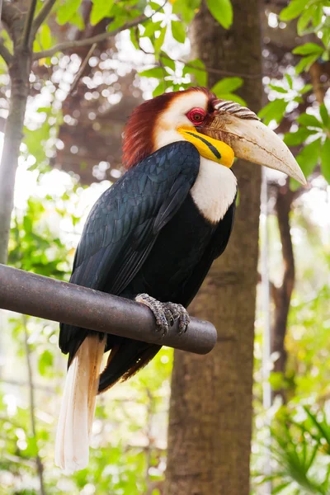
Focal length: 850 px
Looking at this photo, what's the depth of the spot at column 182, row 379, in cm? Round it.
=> About 211 cm from the camera.
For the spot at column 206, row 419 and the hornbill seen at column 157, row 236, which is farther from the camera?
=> The spot at column 206, row 419 is further away.
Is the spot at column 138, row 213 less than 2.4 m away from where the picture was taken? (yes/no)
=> Yes.
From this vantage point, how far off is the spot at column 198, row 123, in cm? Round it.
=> Its depth is about 160 cm.
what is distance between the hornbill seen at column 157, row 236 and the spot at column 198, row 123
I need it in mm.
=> My estimate is 231 mm.
